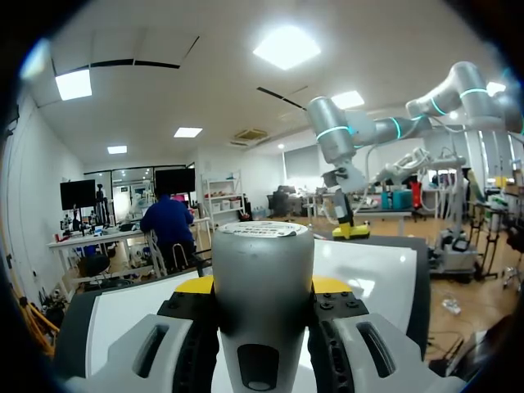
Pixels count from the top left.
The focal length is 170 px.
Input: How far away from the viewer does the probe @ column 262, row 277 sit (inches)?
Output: 2.6 inches
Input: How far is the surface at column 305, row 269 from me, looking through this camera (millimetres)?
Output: 74 millimetres
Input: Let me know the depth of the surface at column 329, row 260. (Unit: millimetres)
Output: 520 millimetres
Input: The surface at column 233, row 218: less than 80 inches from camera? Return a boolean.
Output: false
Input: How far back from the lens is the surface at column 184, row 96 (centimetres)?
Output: 216.4 centimetres
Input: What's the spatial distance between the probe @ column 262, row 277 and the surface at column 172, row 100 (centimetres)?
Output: 310.0 centimetres
